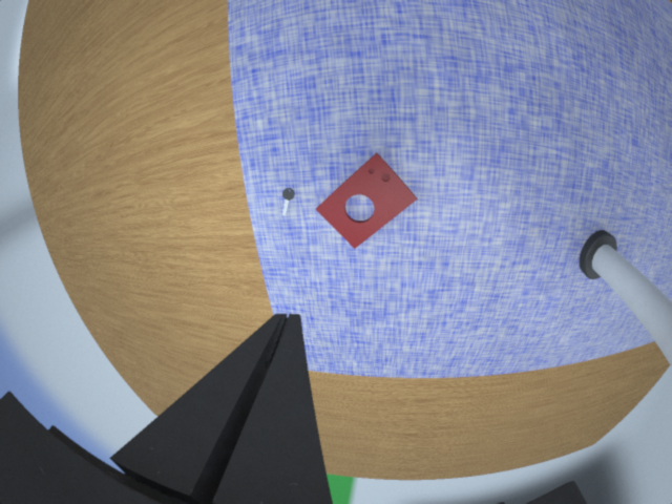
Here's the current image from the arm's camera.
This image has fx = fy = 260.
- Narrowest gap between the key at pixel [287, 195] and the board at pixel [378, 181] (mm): 36 millimetres
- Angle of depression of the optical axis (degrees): 61 degrees
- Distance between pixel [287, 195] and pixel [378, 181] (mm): 131 millimetres
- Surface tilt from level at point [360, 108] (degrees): 0 degrees
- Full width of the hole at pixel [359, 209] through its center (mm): 40 millimetres
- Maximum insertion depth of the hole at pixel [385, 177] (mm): 5 millimetres
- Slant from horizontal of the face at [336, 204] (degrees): 0 degrees
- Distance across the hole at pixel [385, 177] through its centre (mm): 11 millimetres
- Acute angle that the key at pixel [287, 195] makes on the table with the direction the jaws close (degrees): 82 degrees
